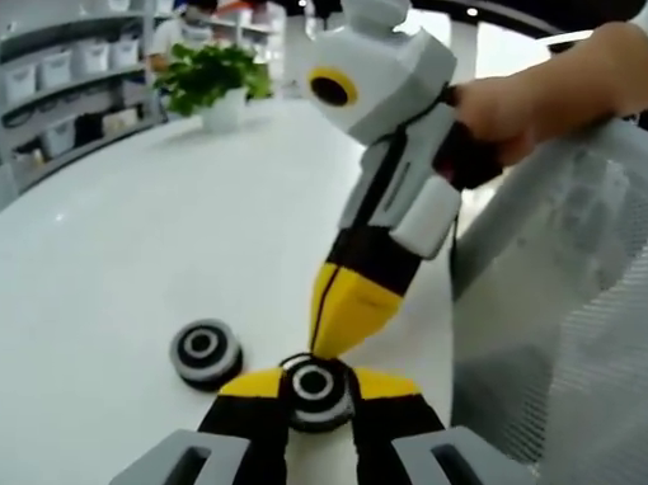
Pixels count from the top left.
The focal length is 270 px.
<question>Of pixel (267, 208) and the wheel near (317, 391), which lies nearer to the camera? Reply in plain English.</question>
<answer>Pretty sure it's the wheel near (317, 391).</answer>
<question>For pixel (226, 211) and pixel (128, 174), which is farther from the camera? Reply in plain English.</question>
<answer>Pixel (128, 174) lies farther out.</answer>
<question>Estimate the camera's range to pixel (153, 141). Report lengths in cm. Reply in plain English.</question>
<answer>I'd say 74.3 centimetres.</answer>
